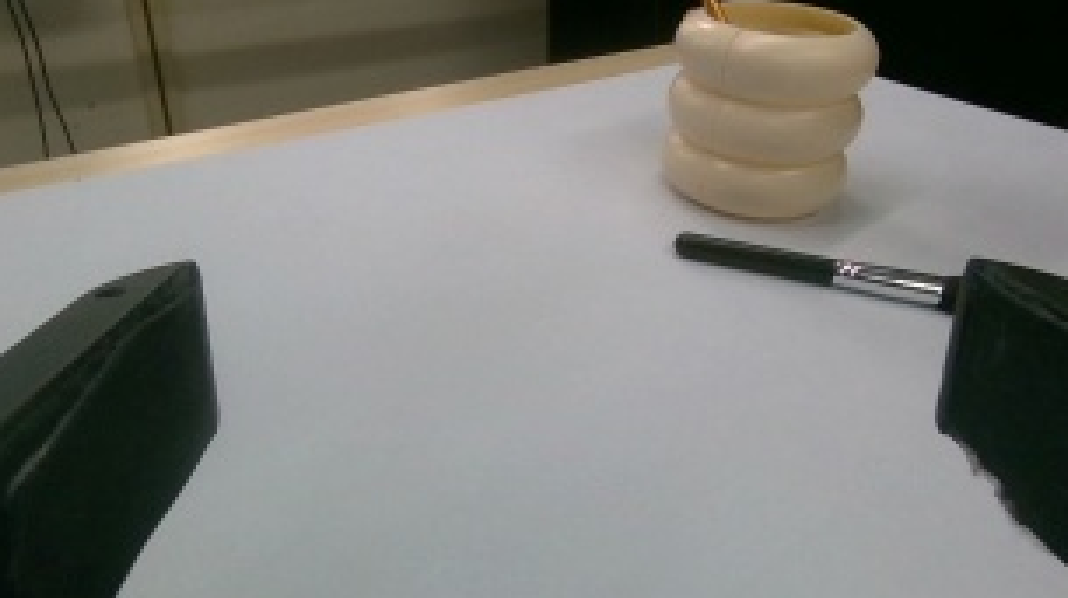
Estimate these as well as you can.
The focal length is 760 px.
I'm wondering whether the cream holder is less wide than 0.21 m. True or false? True.
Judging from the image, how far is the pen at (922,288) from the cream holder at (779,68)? 0.121 m.
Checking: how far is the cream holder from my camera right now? 0.364 m.
